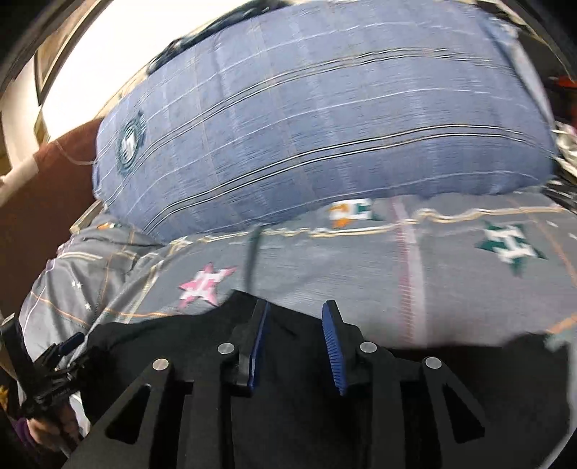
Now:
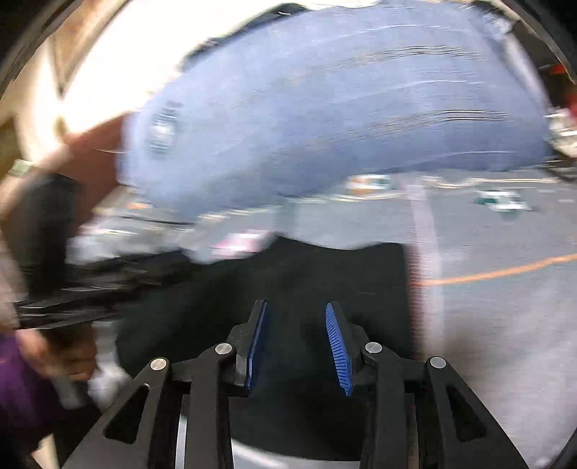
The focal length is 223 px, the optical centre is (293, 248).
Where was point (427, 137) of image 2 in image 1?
[421, 155]
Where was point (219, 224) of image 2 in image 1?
[183, 251]
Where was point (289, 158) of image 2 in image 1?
[258, 177]
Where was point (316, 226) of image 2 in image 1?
[284, 276]
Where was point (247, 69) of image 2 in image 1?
[214, 71]
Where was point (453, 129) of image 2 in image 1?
[451, 146]
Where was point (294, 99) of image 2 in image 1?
[266, 107]
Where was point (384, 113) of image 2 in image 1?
[371, 125]
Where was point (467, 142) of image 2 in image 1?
[465, 161]
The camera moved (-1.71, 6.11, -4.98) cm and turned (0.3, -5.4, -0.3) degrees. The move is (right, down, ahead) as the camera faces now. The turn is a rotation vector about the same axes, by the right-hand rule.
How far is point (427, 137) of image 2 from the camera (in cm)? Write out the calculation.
In image 1: (421, 155)
Lens distortion: too large to triangulate
Estimated depth: about 32.8 cm
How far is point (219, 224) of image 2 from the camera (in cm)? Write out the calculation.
In image 1: (183, 251)
Lens distortion: too large to triangulate
Estimated depth: about 43.5 cm
